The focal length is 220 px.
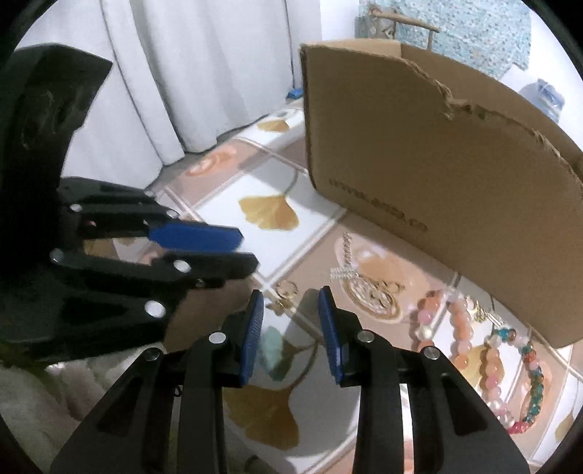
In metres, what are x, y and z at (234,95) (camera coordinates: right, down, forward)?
(-0.298, -0.801, 1.023)

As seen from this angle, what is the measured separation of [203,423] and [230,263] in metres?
0.083

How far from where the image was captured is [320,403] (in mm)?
95

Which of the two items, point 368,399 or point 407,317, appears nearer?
point 368,399

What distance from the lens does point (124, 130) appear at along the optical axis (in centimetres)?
74.2

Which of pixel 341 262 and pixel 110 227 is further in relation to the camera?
pixel 341 262

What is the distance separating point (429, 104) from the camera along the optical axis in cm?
6.9

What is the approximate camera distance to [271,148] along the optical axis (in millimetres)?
220

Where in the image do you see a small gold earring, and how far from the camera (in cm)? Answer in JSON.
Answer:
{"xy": [286, 291], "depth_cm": 13.4}

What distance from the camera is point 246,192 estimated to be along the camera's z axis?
18.6 cm

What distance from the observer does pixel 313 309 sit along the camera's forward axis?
127mm

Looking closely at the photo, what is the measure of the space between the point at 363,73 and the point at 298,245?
0.114m

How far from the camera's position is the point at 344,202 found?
16.3 cm

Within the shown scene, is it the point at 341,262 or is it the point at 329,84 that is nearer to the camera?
the point at 329,84

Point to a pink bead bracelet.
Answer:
(459,328)

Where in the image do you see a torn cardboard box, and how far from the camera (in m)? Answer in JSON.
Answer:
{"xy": [437, 164], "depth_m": 0.089}

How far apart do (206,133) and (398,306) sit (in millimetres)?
1221

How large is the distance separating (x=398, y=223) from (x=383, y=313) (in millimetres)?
61

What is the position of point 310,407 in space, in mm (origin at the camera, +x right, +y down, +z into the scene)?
(12, 88, 94)

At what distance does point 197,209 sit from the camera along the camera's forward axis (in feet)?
0.591

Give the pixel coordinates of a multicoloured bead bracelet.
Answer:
(533,386)
